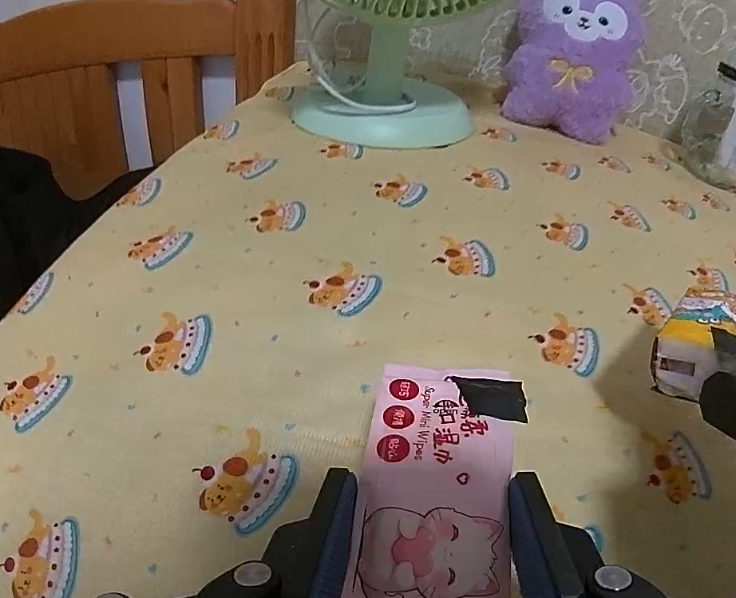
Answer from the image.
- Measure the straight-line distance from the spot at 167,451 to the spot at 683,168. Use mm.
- approx 571 millimetres
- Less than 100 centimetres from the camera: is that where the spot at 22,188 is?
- yep
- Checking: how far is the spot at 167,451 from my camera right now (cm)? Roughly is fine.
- It's 17 centimetres away.
